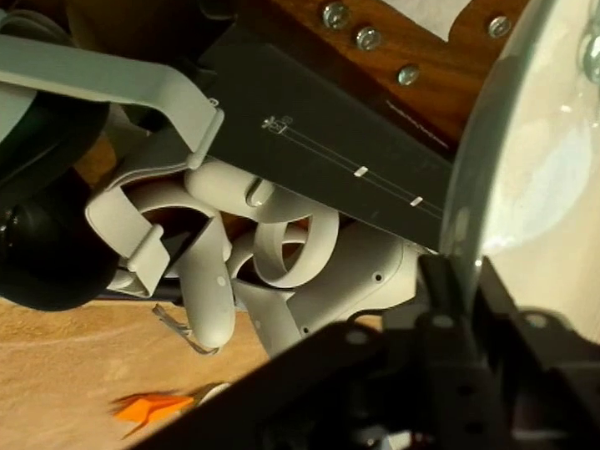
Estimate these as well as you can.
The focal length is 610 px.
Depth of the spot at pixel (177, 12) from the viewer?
Roughly 33.0 centimetres.
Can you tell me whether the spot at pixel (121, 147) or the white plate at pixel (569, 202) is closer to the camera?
The white plate at pixel (569, 202), it seems.
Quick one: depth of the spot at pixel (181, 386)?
Depth: 82.1 centimetres.
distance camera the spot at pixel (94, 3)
Its depth is about 33.1 centimetres.
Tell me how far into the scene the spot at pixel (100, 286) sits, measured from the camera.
I'd say 40.7 centimetres.
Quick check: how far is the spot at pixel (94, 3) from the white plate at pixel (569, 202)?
~26.0 centimetres
